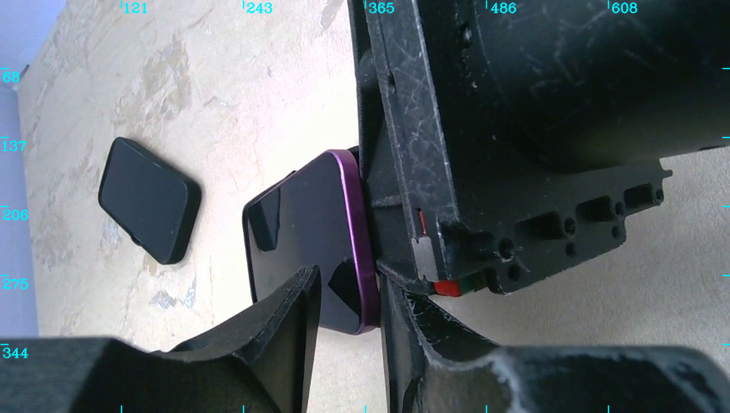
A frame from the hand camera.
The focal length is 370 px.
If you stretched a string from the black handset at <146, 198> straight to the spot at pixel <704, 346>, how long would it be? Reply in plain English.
Looks like 377 millimetres.
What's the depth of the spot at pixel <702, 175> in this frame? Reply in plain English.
Looks like 139 millimetres.
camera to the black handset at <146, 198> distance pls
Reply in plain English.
324 millimetres or so.
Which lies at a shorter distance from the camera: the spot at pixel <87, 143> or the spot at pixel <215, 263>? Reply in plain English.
The spot at pixel <215, 263>, it seems.
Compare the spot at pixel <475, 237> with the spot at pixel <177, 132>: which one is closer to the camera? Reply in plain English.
That would be the spot at pixel <475, 237>.
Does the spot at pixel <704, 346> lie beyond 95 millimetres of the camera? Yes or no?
yes
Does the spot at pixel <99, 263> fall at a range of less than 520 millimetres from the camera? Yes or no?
yes
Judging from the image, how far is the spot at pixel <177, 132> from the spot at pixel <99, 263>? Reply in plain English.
Looks like 185 millimetres.
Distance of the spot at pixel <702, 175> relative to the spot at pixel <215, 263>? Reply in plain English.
Somewhere around 293 millimetres.
